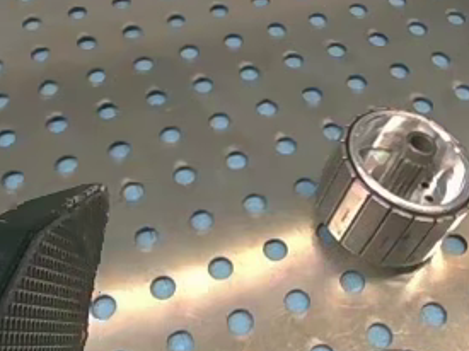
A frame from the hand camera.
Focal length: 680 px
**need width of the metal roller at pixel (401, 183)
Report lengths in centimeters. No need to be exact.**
around 4 centimeters

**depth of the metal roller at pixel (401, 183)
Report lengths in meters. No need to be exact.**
around 0.18 meters

